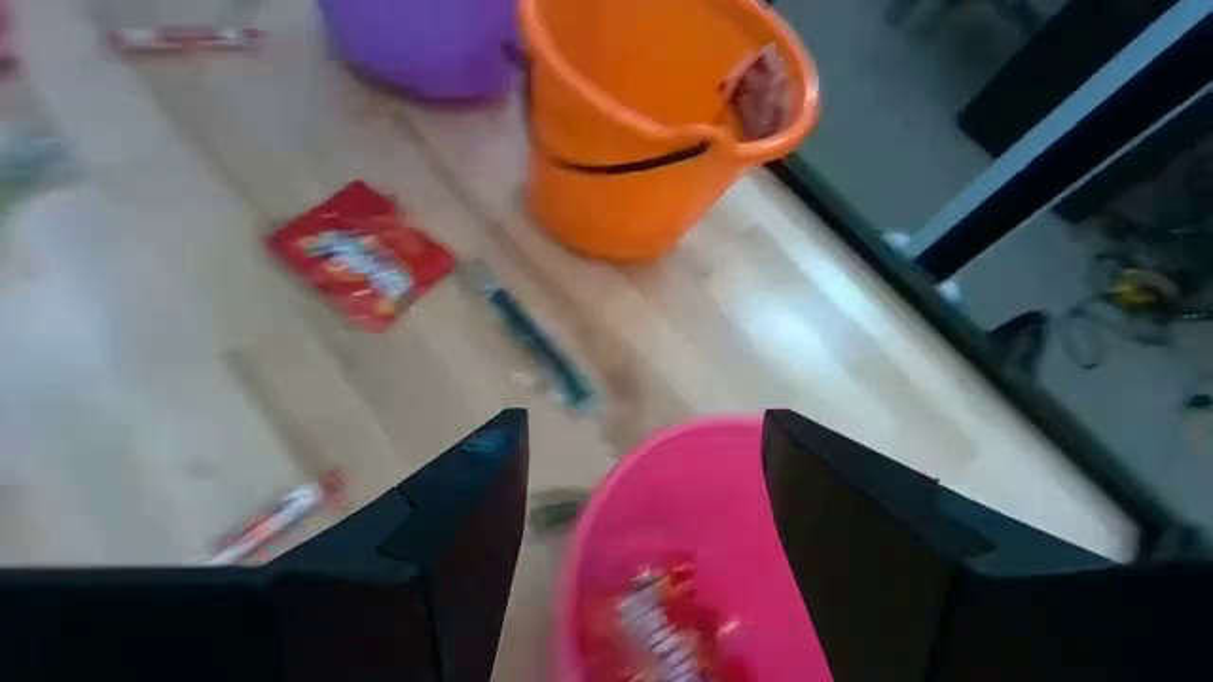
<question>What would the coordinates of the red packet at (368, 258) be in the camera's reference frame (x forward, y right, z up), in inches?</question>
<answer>[13.9, -5.3, 1.8]</answer>
